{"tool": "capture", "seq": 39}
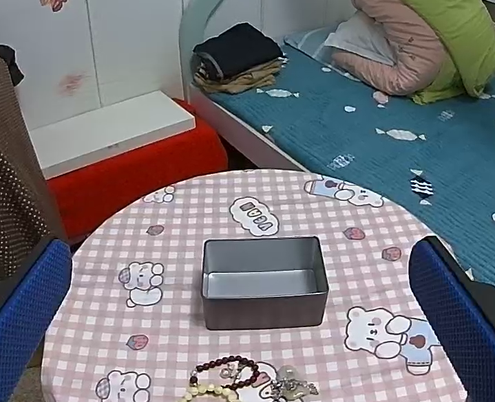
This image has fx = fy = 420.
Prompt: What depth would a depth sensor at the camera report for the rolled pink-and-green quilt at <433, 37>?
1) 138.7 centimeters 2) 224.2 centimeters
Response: 1

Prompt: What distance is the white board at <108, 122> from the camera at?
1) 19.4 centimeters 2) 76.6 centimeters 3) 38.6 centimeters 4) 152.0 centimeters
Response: 4

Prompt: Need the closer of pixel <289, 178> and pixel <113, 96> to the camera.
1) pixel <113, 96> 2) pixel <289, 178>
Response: 2

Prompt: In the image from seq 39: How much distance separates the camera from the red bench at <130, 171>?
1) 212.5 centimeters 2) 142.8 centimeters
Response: 2

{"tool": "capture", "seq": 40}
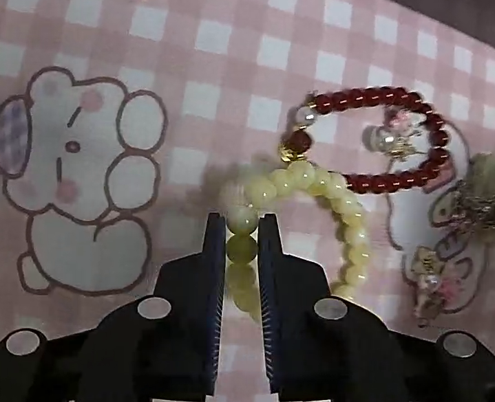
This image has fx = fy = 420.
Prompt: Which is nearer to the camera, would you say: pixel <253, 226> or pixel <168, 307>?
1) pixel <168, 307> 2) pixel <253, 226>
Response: 1

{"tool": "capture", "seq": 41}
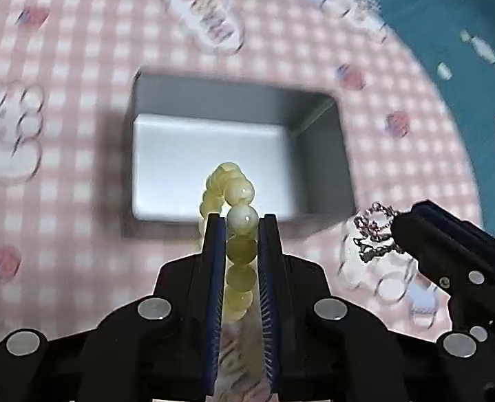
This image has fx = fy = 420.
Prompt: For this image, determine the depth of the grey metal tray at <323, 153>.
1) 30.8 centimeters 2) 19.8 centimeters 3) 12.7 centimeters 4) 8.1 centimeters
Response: 1

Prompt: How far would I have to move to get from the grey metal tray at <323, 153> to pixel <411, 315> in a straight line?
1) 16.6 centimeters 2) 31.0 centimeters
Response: 1

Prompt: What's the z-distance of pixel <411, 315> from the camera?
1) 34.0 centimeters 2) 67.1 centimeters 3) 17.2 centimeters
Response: 1

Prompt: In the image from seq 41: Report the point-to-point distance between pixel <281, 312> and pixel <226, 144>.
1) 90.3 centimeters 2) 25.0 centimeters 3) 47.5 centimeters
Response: 2

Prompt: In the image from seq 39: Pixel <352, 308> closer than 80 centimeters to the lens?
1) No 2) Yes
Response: 2

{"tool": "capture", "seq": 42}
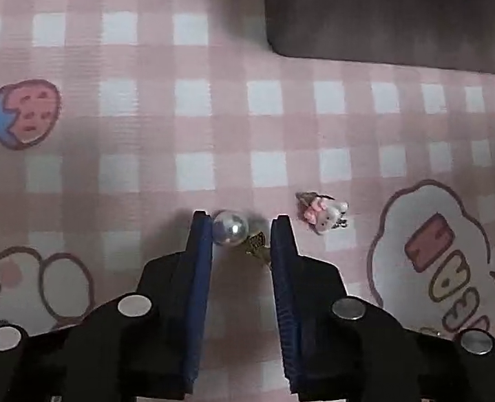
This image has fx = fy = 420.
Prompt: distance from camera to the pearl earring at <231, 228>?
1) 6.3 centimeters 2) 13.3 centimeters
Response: 2

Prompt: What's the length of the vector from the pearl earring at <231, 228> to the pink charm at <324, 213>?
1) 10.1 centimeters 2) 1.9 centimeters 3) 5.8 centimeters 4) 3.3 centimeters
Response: 4

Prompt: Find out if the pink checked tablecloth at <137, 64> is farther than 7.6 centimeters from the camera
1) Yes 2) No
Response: 1

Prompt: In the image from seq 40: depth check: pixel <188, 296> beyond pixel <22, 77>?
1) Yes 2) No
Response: 2

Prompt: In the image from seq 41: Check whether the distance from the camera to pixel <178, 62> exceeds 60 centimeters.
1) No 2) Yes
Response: 1

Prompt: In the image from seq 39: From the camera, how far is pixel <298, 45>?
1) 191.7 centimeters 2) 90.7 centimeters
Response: 1

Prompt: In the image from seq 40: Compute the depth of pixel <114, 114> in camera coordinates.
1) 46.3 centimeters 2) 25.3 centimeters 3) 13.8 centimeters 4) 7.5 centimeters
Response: 3

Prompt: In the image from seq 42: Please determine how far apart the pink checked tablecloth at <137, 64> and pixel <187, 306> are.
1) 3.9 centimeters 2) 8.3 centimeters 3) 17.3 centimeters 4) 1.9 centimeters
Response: 2

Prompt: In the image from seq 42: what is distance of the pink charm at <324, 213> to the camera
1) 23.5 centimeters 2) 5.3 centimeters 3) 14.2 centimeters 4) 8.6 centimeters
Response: 3

